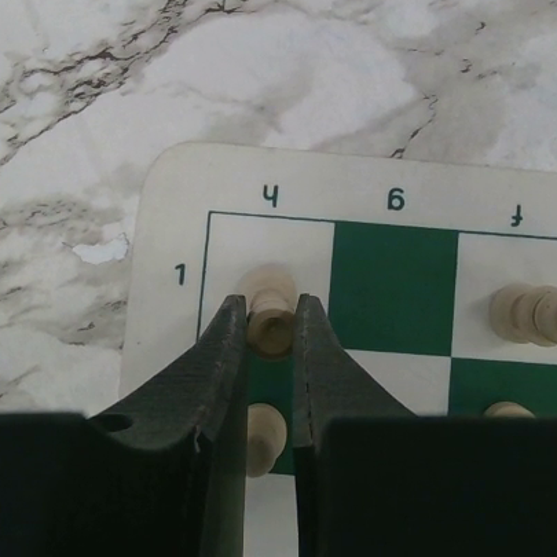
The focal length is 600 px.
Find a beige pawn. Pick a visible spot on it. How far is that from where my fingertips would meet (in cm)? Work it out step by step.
Where the fingertips would meet: at (274, 309), depth ≈ 14.9 cm
Beige pawn: at (263, 420), depth ≈ 16.3 cm
Ahead = object depth − fingertip depth = 16.3 − 14.9 = 1.4 cm
Right of the fingertips ≈ -0.4 cm
Down from the fingertips ≈ 3.2 cm
Distance = √(ahead² + right² + down²) = √(1.4² + (-0.4)² + 3.2²) = 3.5 cm
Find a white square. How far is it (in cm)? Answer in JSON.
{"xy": [498, 260], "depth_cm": 17.7}
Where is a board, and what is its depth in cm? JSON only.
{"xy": [402, 237], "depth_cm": 17.8}
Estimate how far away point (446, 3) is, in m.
0.19
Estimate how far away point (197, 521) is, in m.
0.07
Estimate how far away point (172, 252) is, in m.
0.18
